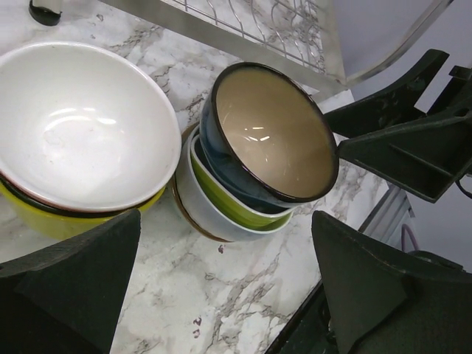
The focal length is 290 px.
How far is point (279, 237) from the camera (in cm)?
40.0
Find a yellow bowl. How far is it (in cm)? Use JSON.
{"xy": [56, 226], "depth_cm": 17.7}
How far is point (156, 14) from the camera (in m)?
0.26
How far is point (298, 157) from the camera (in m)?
0.24
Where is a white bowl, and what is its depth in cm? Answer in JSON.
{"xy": [91, 133], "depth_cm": 21.9}
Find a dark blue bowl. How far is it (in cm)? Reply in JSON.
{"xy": [230, 169], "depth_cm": 19.3}
